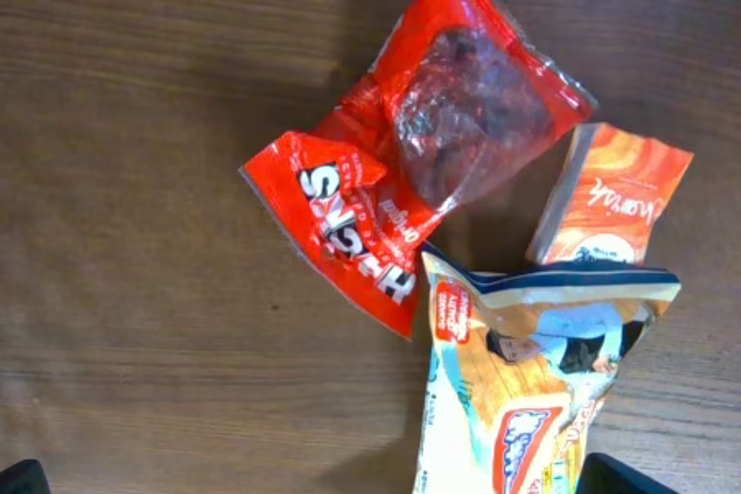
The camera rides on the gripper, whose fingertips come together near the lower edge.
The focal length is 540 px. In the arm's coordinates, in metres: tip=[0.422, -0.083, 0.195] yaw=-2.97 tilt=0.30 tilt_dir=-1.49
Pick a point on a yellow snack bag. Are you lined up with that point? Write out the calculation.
Yellow snack bag: pixel (537, 330)
Spot straight below the gripper: (306, 301)
Offset right in the image: about 0.107 m
Offset up in the image: about -0.004 m
Image right, in the arm's axes = (cos(yaw), sin(yaw)) = (cos(-2.97), sin(-2.97)) = (-0.985, -0.171)
Image up, in the arm's axes = (-sin(yaw), cos(yaw)) = (0.171, -0.985)
Move = offset right * image right + offset up * image up = 0.107 * (-0.985, -0.171) + (-0.004) * (0.171, -0.985) = (-0.106, -0.014) m
Goal = tip + move = (0.422, -0.083) + (-0.106, -0.014) = (0.316, -0.097) m
Length of the move = sqrt((-0.106)^2 + (-0.014)^2) = 0.107 m
Lined up (within 0.02 m)? 0.107 >= 0.02, so no
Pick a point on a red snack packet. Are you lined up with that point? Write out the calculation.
Red snack packet: pixel (465, 104)
Spot straight below the gripper: (306, 301)
Offset right in the image: about 0.071 m
Offset up in the image: about 0.097 m
Image right, in the arm's axes = (cos(yaw), sin(yaw)) = (cos(-2.97), sin(-2.97)) = (-0.985, -0.171)
Image up, in the arm's axes = (-sin(yaw), cos(yaw)) = (0.171, -0.985)
Move = offset right * image right + offset up * image up = 0.071 * (-0.985, -0.171) + 0.097 * (0.171, -0.985) = (-0.053, -0.108) m
Goal = tip + move = (0.422, -0.083) + (-0.053, -0.108) = (0.369, -0.191) m
Length of the move = sqrt((-0.053)^2 + (-0.108)^2) = 0.120 m
Lined up (within 0.02 m)? 0.120 >= 0.02, so no
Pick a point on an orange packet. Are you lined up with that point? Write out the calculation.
Orange packet: pixel (624, 170)
Spot straight below the gripper: (306, 301)
Offset right in the image: about 0.152 m
Offset up in the image: about 0.070 m
Image right, in the arm's axes = (cos(yaw), sin(yaw)) = (cos(-2.97), sin(-2.97)) = (-0.985, -0.171)
Image up, in the arm's axes = (-sin(yaw), cos(yaw)) = (0.171, -0.985)
Move = offset right * image right + offset up * image up = 0.152 * (-0.985, -0.171) + 0.070 * (0.171, -0.985) = (-0.138, -0.095) m
Goal = tip + move = (0.422, -0.083) + (-0.138, -0.095) = (0.284, -0.178) m
Length of the move = sqrt((-0.138)^2 + (-0.095)^2) = 0.168 m
Lined up (within 0.02 m)? 0.168 >= 0.02, so no
